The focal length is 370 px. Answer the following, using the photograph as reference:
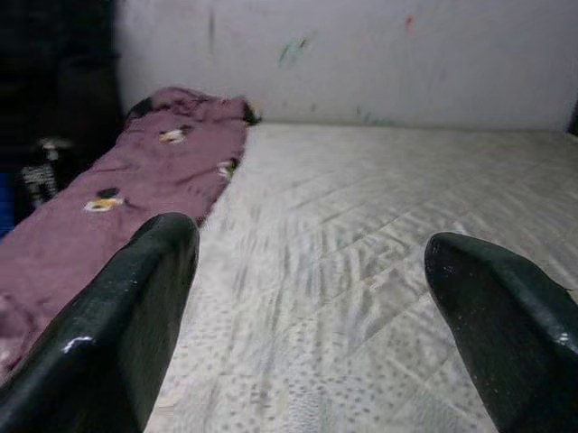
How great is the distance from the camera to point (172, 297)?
8.4cm

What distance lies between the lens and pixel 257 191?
998 millimetres

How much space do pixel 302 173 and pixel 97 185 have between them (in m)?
0.563

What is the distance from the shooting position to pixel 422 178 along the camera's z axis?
109.7 cm

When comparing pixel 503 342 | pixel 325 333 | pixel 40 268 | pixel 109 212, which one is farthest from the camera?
pixel 109 212

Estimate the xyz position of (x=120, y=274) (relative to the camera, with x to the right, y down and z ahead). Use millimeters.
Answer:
(-32, 11, 68)

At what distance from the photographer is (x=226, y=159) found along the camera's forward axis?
1120mm

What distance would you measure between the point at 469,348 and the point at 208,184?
37.01 inches

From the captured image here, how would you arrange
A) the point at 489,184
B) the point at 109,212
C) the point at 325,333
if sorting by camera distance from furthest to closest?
the point at 489,184
the point at 109,212
the point at 325,333

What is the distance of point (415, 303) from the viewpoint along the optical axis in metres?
0.635

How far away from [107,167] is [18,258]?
42.7 centimetres

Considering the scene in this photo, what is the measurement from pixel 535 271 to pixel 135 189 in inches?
38.27

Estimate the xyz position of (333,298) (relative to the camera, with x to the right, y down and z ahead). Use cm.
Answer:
(7.4, 14.5, 64.6)

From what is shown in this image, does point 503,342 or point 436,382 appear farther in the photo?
point 436,382

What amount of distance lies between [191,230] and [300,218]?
0.779m

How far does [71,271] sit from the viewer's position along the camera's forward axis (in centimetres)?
67.9

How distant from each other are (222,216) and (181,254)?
0.803 m

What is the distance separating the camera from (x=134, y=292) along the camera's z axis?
0.065 m

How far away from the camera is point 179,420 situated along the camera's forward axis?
458 millimetres

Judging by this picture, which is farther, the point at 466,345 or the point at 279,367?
the point at 279,367

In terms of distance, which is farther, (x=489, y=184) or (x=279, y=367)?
(x=489, y=184)

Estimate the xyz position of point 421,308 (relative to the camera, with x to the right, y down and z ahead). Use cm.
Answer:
(22.1, 15.8, 62.7)

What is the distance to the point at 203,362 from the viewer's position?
1.741 feet
